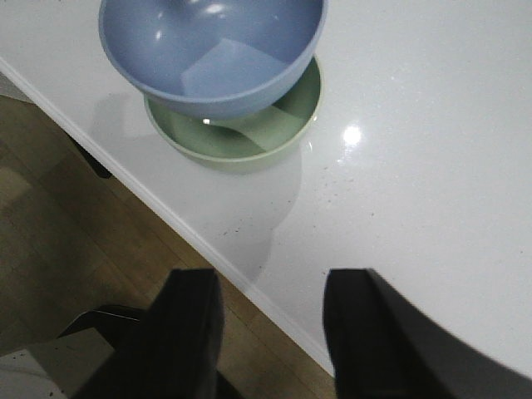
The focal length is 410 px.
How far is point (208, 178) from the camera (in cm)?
33.9
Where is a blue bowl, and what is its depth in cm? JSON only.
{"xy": [208, 58], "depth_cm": 32.5}
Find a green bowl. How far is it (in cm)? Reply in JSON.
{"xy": [248, 143], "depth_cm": 33.9}
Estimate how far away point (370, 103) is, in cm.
36.6
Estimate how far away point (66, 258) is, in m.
1.173
